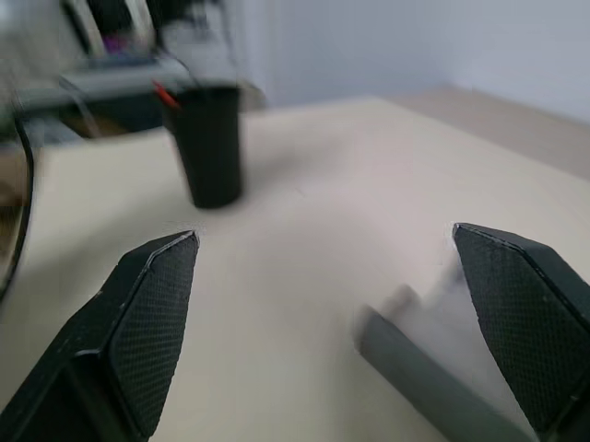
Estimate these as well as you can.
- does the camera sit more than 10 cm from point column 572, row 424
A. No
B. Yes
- A. No
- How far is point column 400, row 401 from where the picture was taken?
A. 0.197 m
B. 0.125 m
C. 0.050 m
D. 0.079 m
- A. 0.197 m
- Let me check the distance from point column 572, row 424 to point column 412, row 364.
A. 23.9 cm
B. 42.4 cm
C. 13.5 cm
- C. 13.5 cm
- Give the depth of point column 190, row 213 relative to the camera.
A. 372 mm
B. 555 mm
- A. 372 mm
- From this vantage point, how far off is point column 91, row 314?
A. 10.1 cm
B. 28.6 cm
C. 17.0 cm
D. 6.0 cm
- D. 6.0 cm
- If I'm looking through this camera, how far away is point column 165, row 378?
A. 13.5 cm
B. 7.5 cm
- B. 7.5 cm
